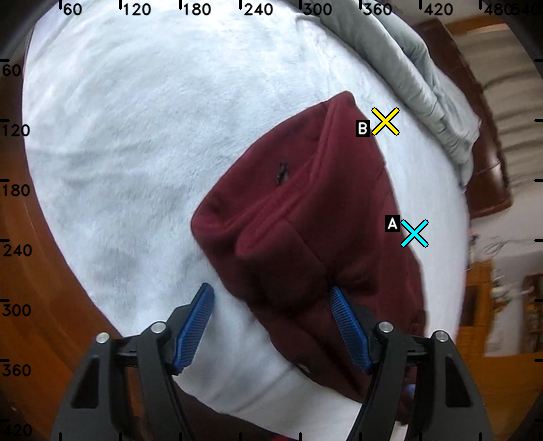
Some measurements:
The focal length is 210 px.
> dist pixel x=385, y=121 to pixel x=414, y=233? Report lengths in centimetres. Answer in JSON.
{"answer_cm": 19.6}
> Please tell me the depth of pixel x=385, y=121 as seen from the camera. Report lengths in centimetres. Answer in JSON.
{"answer_cm": 28.7}
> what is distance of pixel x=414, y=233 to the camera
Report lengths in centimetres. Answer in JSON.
{"answer_cm": 28.4}
